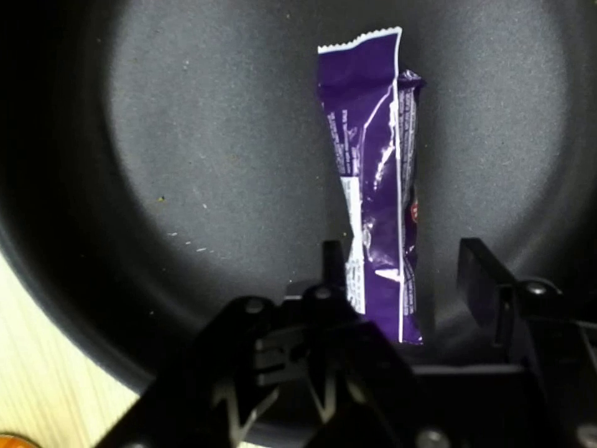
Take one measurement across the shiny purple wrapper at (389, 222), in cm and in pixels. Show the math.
Real span: about 14.9 cm
Edge pixels: (363, 35), (407, 342)
Span in pixels = sqrt((407 - 363)^2 + (342 - 35)^2) = 310 px
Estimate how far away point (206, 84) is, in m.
0.21
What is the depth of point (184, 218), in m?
0.24
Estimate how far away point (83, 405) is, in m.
0.30
